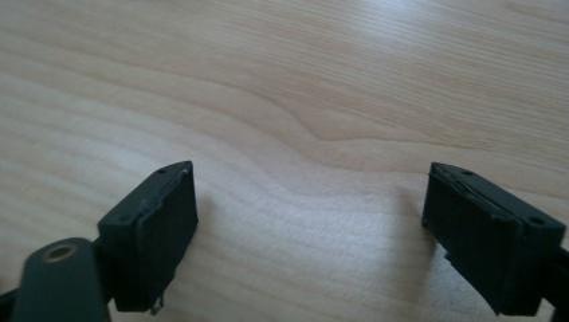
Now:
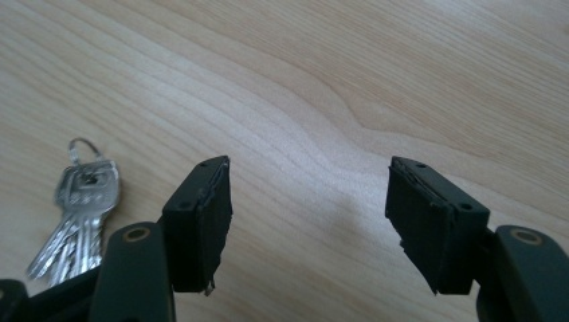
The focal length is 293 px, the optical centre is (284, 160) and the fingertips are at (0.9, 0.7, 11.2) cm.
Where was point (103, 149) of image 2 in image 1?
out of view
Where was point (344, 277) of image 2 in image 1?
out of view
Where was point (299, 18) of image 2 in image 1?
[224, 34]
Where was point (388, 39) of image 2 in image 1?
[328, 41]
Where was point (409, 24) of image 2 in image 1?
[347, 23]
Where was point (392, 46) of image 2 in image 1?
[334, 46]
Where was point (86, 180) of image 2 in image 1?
out of view
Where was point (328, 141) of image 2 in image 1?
[280, 165]
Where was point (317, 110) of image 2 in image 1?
[260, 130]
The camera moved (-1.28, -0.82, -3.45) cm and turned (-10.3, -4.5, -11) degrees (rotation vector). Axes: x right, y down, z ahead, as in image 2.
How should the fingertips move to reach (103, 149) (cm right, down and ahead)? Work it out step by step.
In image 1: out of view, so can't triangulate
Depth by eye ≈ 14.4 cm
Right of the camera = (x − centre x) × depth / focal length = (103 − 284) × 14.4 / 293 = -8.9 cm
Down from the camera = (y − centre y) × depth / focal length = (149 − 160) × 14.4 / 293 = -0.5 cm
Offset = (right, down, depth) − fingertips = (-8.9, -0.5, 14.4) − (0.9, 0.7, 11.2) = (-9.8, -1.2, 3.2) cm
Between the fingers? no
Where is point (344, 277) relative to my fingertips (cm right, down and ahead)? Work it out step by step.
In image 1: out of view, so can't triangulate
Depth by eye ≈ 12.9 cm
Right of the camera = (x − centre x) × depth / focal length = (344 − 284) × 12.9 / 293 = 2.6 cm
Down from the camera = (y − centre y) × depth / focal length = (277 − 160) × 12.9 / 293 = 5.2 cm
Offset = (right, down, depth) − fingertips = (2.6, 5.2, 12.9) − (0.9, 0.7, 11.2) = (1.7, 4.5, 1.7) cm
Between the fingers? no
